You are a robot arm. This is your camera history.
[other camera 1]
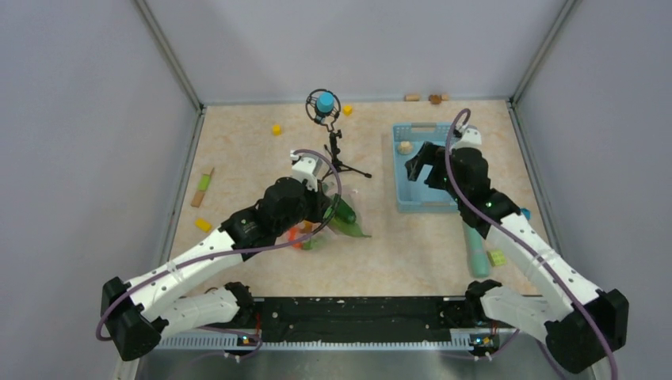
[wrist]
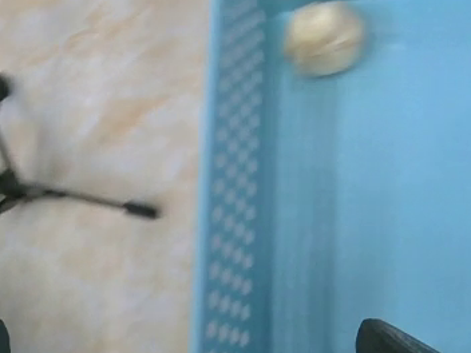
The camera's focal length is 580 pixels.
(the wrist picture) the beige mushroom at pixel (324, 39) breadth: 0.048 metres.
